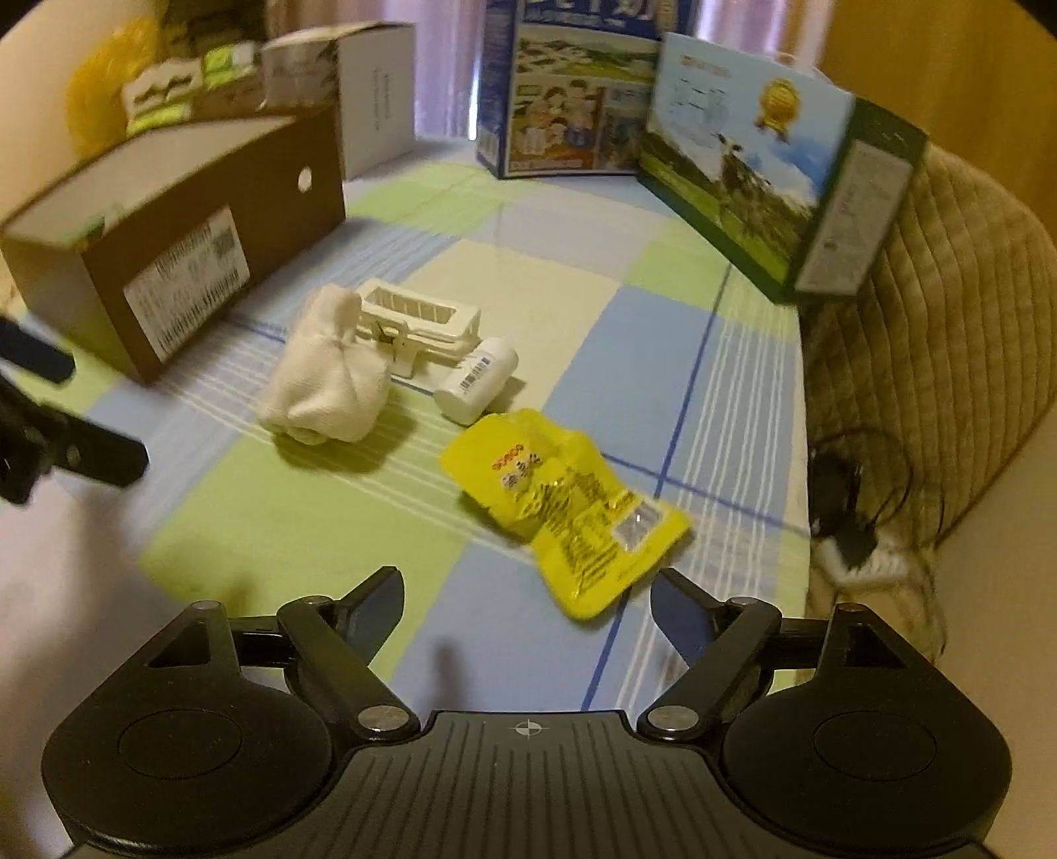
Operator: What's the span of the small white bottle along its longest direction? A rough figure will do. Spell it out.
Robot: five centimetres
Operator: The small white bottle width? A rough figure will do. Spell it out.
Robot: three centimetres
Operator: How far does the small white bottle lie from the point of view of this shot? A rough figure will do. Spell it out.
Robot: twenty-six centimetres
Operator: Not the pixel distance, the real one: how far is the brown box seen at 137,246 from the small white bottle seen at 475,383? A rough figure will do. Spell it out.
Robot: twenty-four centimetres
Operator: How far away does the yellow bag seen at 541,478 sit from the point where this was shot? A rough figure will do. Spell it out.
Robot: twenty-three centimetres
